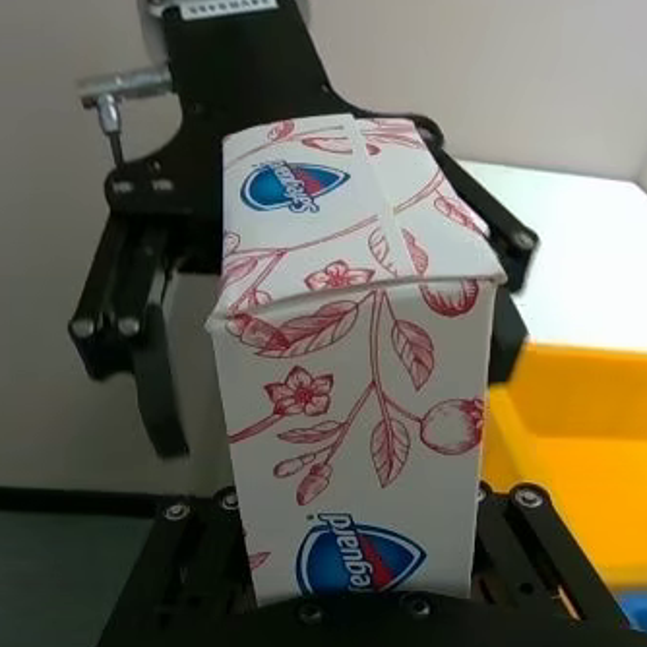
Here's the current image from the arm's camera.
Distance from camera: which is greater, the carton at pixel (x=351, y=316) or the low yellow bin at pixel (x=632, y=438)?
low yellow bin
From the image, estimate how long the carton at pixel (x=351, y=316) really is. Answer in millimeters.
84
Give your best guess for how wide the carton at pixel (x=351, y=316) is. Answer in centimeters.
3.7
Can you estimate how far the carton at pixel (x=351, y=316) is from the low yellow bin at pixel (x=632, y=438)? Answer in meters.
0.447
